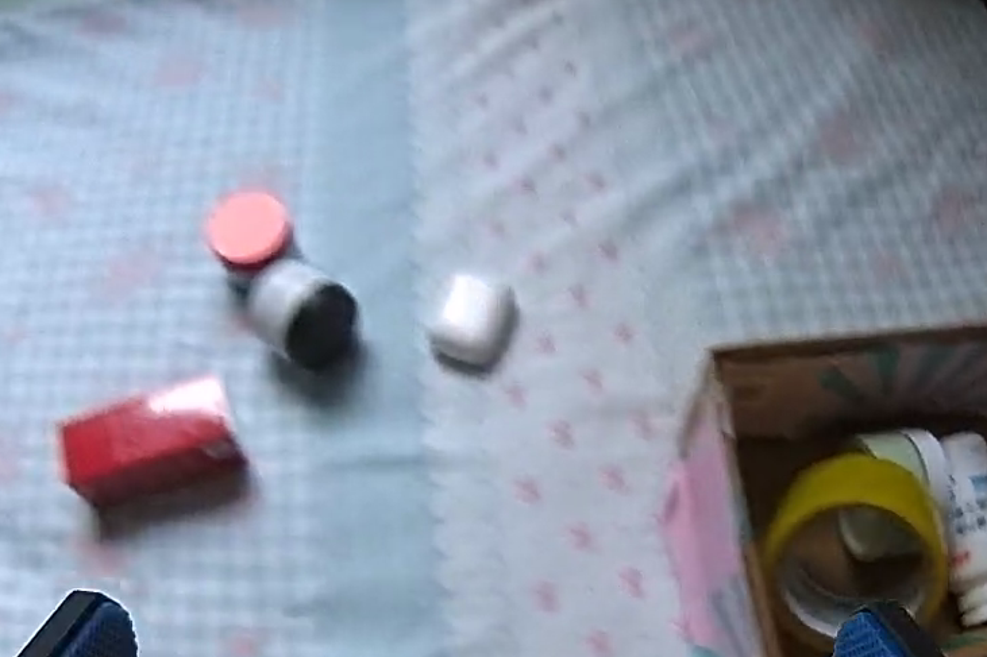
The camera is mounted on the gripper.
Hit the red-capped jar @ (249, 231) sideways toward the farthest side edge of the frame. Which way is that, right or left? Right
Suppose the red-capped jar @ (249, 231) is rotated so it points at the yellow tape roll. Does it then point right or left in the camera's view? Right
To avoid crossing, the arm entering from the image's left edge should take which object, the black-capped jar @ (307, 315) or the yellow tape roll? The black-capped jar
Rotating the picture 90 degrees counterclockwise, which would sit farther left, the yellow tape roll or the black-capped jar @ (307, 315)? The black-capped jar
